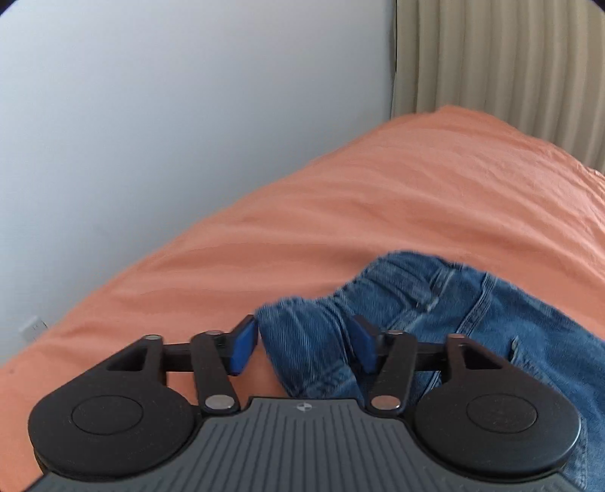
<question>Between the orange bed cover at [378, 211] and the pale wall at [151, 114], which is nearer the lens? Return JSON.</question>
<answer>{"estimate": "orange bed cover"}</answer>
<question>For this image, determine the depth of the spot at [408, 95]. Measure in inches. Return JSON.</question>
<answer>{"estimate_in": 46.8}</answer>
<question>distance from camera to the spot at [493, 256]? Measure in inches. Return JSON.</question>
<answer>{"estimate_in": 9.7}</answer>
<question>Find the distance between the spot at [154, 76] and the camera. Measure in inches. Return JSON.</question>
<answer>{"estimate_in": 18.7}</answer>
<question>Distance of the spot at [211, 113] from the lens? Measure in inches. Return JSON.</question>
<answer>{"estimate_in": 24.9}</answer>
<question>How far away does the spot at [356, 238] sit from the point where this was shot? Measure in inches. Return JSON.</question>
<answer>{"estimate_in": 10.9}</answer>
<question>Estimate the camera's range to the spot at [358, 28]. Measure in inches. Return JSON.</question>
<answer>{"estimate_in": 34.1}</answer>
<question>Depth reading at the spot at [164, 322]? Measure in inches. Return JSON.</question>
<answer>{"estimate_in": 9.5}</answer>
